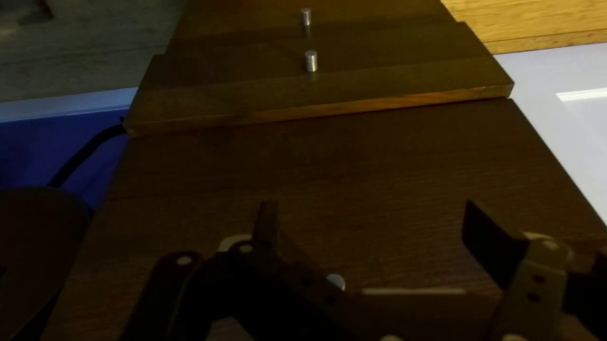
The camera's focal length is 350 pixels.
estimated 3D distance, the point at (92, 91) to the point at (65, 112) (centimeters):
11
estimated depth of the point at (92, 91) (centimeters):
113
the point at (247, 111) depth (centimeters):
31
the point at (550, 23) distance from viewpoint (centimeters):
95
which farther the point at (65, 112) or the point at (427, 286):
point at (65, 112)
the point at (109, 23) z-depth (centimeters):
97
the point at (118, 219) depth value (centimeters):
26
